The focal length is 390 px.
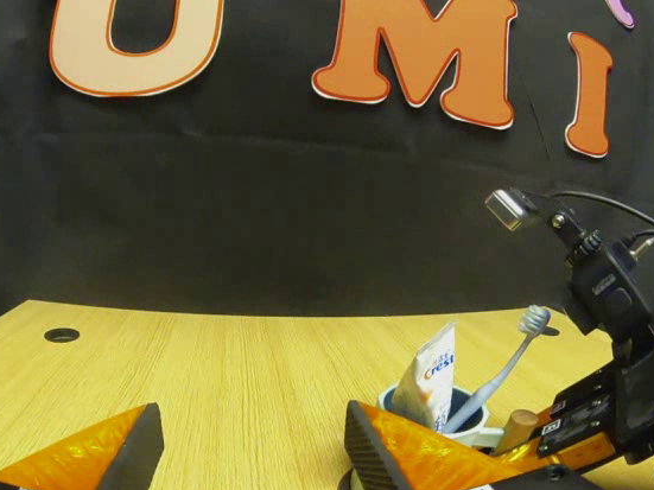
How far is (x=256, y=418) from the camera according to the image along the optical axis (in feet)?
1.238

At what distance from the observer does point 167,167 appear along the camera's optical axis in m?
0.516

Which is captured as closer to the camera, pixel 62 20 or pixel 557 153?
pixel 62 20

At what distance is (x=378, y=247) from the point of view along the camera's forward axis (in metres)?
0.657

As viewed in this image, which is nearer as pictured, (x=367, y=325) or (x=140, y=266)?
(x=140, y=266)

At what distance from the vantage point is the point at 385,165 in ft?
1.977

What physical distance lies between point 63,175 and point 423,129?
58.5 cm

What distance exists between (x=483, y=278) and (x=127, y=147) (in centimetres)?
71.6

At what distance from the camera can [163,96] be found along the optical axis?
47.4 centimetres

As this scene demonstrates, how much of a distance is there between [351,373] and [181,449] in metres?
0.276

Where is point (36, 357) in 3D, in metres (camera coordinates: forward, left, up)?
(0.385, 0.388, -0.181)

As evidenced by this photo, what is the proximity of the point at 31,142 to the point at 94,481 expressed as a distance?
596 mm

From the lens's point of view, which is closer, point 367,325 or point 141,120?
point 141,120

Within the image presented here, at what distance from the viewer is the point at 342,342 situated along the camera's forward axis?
61.2 centimetres

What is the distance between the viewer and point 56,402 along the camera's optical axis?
0.312 metres

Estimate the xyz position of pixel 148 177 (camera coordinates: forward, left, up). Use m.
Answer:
(0.514, 0.263, 0.117)

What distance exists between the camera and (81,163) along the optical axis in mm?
475

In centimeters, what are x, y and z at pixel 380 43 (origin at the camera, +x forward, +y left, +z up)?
(52.1, -10.0, 35.7)

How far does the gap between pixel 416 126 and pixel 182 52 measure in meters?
0.386

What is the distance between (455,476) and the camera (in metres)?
0.086

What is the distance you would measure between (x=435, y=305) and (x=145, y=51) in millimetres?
724
